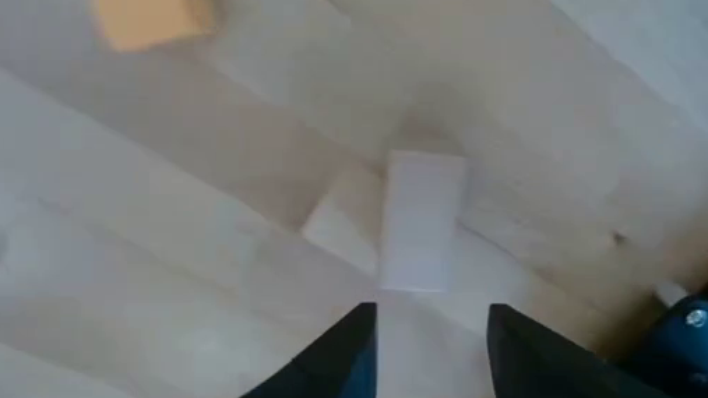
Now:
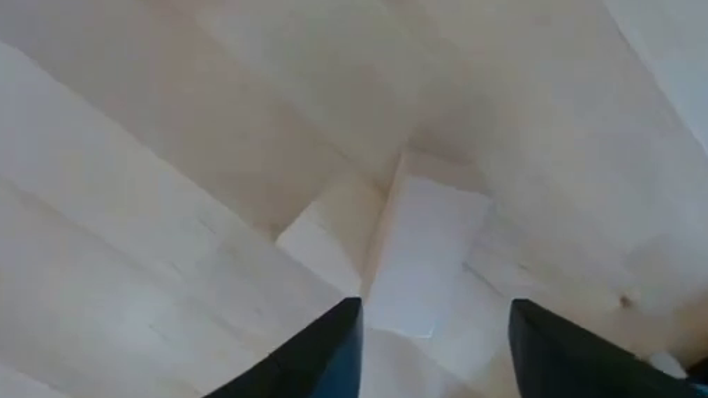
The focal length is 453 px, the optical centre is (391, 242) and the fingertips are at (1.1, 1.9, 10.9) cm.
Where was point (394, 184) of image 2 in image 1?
[387, 171]
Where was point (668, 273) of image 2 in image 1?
[650, 204]
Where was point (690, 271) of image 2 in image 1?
[671, 201]
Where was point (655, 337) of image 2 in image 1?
[655, 267]
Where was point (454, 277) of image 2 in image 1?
[454, 239]
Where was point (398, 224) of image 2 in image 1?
[395, 209]
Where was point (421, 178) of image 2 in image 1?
[407, 165]
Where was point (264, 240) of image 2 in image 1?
[291, 235]
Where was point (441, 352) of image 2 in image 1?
[458, 309]
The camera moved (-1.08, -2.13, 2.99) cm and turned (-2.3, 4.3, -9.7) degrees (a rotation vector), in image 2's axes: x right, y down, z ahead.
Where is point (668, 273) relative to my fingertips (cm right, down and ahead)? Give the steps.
Same point in image 1: (650, 204)
Lens distortion: small
With the camera's turn undone = (650, 204) rotated by (2.3, -4.3, 9.7) degrees = (611, 227)
Disparity in x = 611 - 668 = -57 px
Pixels from centre = 611 - 391 = 220 px
Depth = (focal length * move right - pixels from centre * move ahead) / disparity = (453 * (-1.08) - 220 * 2.99) / (-57) = (-489.24 - 657.8) / (-57) = -1147.04 / (-57) = 20.1 cm
Right of the camera = (x - centre x) * depth / focal length = (668 - 391) * 20.1 / 453 = 12.3 cm
Down from the camera = (y - centre y) * depth / focal length = (273 - 242) * 20.1 / 453 = 1.4 cm
From the fingertips = (right, down, depth) - fingertips = (12.3, 1.4, 20.1) - (1.1, 1.9, 10.9) = (11.2, -0.5, 9.2) cm
Between the fingers? no
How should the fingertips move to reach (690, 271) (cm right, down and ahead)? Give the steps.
Same point in image 1: (671, 201)
Lens distortion: small
With the camera's turn undone = (671, 201) rotated by (2.3, -4.3, 9.7) degrees = (631, 228)
Disparity in x = 631 - 690 = -59 px
Pixels from centre = 631 - 391 = 240 px
Depth = (focal length * move right - pixels from centre * move ahead) / disparity = (453 * (-1.08) - 240 * 2.99) / (-59) = (-489.24 - 717.6) / (-59) = -1206.84 / (-59) = 20.5 cm
Right of the camera ≈ 13.7 cm
Down from the camera ≈ 1.3 cm
From the fingertips = (right, down, depth) - fingertips = (13.7, 1.3, 20.5) - (1.1, 1.9, 10.9) = (12.6, -0.6, 9.6) cm
Between the fingers? no
